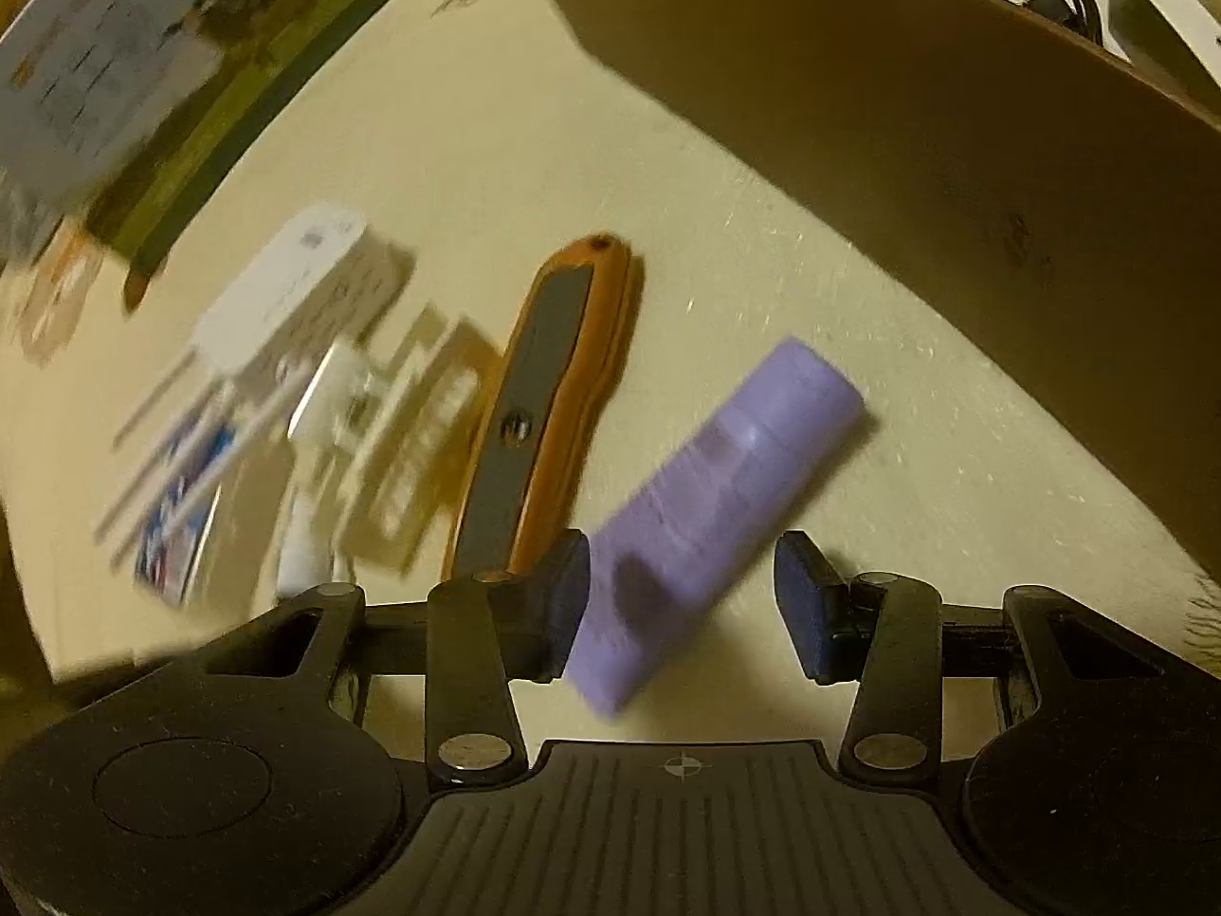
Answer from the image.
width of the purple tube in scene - 34 millimeters
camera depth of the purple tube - 182 millimeters
